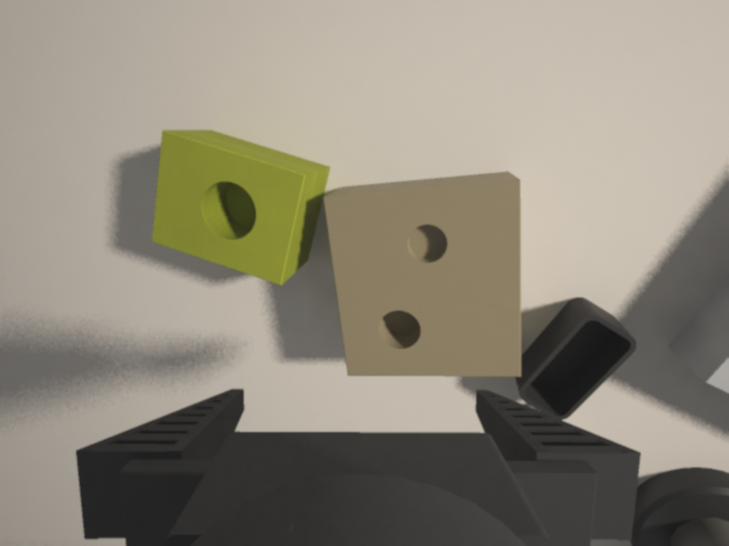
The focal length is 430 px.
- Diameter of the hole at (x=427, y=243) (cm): 2
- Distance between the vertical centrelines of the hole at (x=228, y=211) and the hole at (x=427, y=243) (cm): 11
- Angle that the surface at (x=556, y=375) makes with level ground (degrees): 0
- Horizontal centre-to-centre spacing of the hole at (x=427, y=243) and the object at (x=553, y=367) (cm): 12
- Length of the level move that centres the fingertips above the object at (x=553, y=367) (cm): 12
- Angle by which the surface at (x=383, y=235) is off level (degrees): 0
